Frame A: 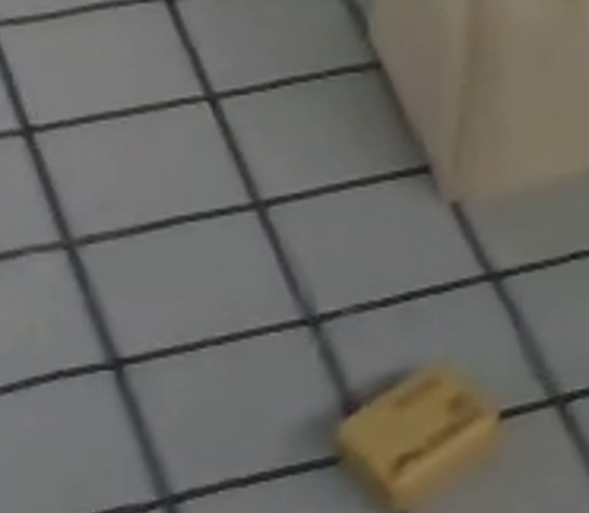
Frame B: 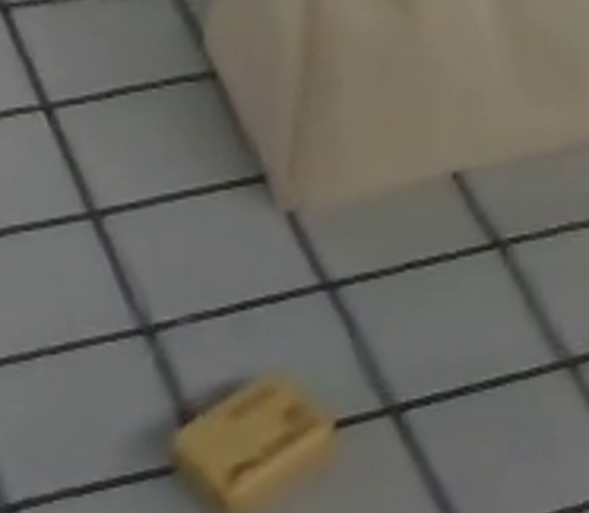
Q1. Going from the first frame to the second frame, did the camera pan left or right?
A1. right

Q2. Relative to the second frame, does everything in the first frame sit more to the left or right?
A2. right

